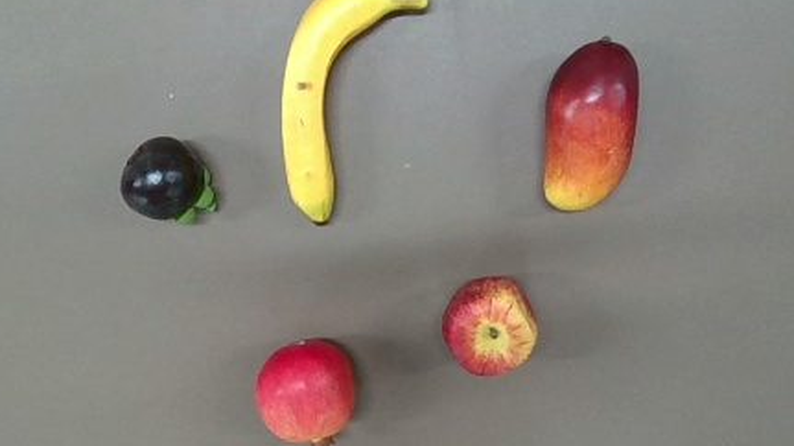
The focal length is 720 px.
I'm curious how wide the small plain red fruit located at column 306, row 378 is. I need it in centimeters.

7.4

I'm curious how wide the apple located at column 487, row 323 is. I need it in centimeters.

6.6

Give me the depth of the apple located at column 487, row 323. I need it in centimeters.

51.5

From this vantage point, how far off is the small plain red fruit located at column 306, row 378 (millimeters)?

535

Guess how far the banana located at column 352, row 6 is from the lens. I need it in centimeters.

50.8

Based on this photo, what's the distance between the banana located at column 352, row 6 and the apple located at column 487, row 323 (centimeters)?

24.6

